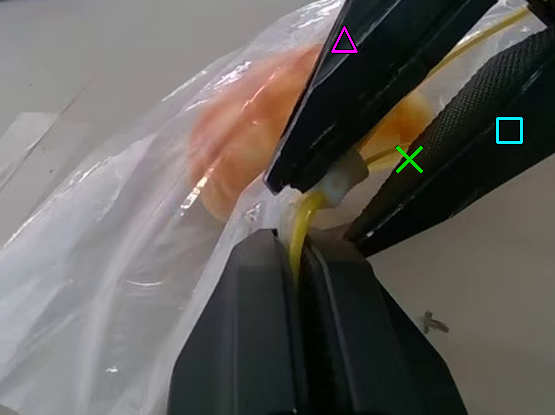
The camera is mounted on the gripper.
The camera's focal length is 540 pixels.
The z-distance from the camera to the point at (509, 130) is 93 mm.
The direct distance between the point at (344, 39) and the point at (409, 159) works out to 27 mm.
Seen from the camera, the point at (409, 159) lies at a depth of 101 mm.
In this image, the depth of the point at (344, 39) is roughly 86 mm.
